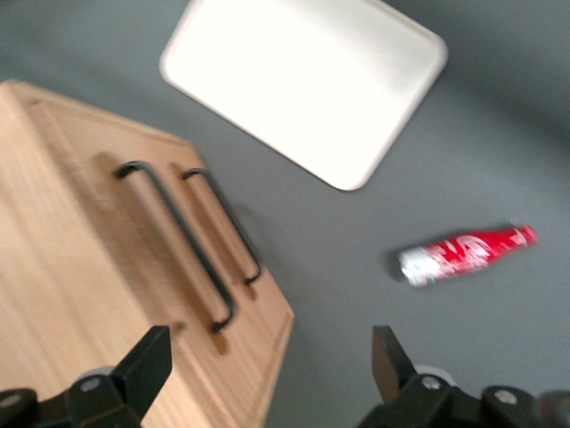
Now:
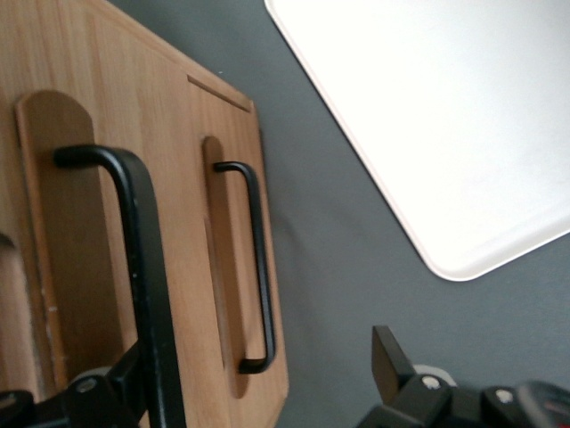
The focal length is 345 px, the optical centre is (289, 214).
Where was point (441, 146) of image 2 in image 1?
[309, 117]
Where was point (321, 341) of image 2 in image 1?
[298, 269]
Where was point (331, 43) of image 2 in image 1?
[219, 85]
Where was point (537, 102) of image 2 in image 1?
[348, 71]
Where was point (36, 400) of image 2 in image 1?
on the gripper
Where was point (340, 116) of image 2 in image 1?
[244, 125]
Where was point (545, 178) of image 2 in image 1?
[373, 109]
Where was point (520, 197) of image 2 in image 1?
[365, 125]
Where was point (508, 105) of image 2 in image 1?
[334, 78]
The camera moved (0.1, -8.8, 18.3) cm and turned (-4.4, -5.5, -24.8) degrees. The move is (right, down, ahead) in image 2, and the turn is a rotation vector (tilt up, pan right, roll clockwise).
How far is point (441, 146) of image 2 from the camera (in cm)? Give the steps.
Match in image 1: (309, 117)
Lens distortion: small
With the camera's turn undone = (309, 117) rotated by (4.4, 5.5, 24.8) degrees = (389, 112)
Disparity in x = 389 - 441 = -52 px
Pixels from centre = 389 - 289 = 100 px
Depth = (focal length * move right - pixels from centre * move ahead) / disparity = (345 * 0.1 - 100 * 18.3) / (-52) = (34.5 - 1830) / (-52) = -1795.5 / (-52) = 34.5 cm
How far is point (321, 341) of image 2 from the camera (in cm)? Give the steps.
Match in image 1: (298, 269)
Lens distortion: small
With the camera's turn undone = (298, 269) rotated by (4.4, 5.5, 24.8) degrees = (312, 249)
Disparity in y = 249 - 341 = -92 px
Pixels from centre = 249 - 214 = 35 px
Depth = (focal length * move down - pixels from centre * move ahead) / disparity = (345 * (-8.8) - 35 * 18.3) / (-92) = (-3036 - 640.5) / (-92) = -3676.5 / (-92) = 40.0 cm
